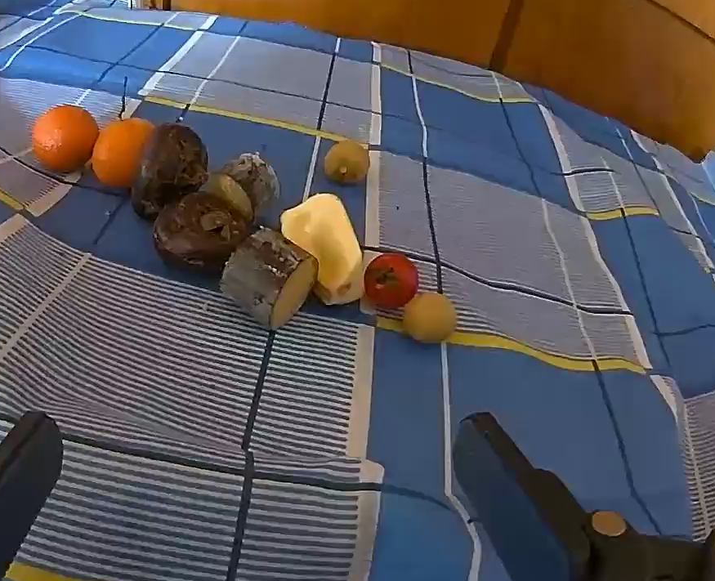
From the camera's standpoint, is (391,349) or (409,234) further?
(409,234)

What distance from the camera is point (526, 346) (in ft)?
0.820

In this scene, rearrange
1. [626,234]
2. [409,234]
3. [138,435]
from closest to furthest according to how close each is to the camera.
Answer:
1. [138,435]
2. [409,234]
3. [626,234]

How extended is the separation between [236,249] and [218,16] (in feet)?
1.256

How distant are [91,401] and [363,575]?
11.2 cm

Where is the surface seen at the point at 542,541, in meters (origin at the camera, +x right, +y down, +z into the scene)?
(0.034, 0.043, 0.076)

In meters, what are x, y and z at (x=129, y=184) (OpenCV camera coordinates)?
(-0.119, -0.056, 0.241)

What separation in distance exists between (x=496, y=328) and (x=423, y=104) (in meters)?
0.242

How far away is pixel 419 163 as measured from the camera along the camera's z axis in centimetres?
34.6

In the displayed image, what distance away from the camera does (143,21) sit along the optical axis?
417 mm

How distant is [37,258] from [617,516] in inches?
8.86

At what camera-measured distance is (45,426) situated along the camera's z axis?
8.8 cm

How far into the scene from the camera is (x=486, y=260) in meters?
0.292

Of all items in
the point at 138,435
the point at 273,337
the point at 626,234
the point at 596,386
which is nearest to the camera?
the point at 138,435

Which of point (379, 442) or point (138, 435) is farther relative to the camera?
point (379, 442)

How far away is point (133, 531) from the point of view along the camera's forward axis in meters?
0.125

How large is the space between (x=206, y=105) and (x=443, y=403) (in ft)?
0.852

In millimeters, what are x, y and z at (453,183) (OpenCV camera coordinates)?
(68, -73, 339)

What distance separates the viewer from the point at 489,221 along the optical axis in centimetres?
31.9

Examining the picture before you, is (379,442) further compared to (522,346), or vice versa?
(522,346)

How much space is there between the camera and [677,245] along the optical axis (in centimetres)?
34.1

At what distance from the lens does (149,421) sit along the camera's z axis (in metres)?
0.166

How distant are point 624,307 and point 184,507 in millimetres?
284
